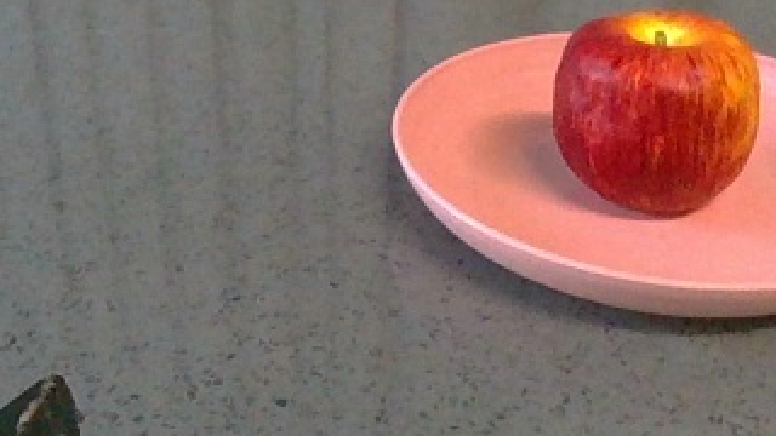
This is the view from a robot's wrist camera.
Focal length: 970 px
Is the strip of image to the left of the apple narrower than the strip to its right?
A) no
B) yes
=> A) no
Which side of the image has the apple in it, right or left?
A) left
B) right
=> B) right
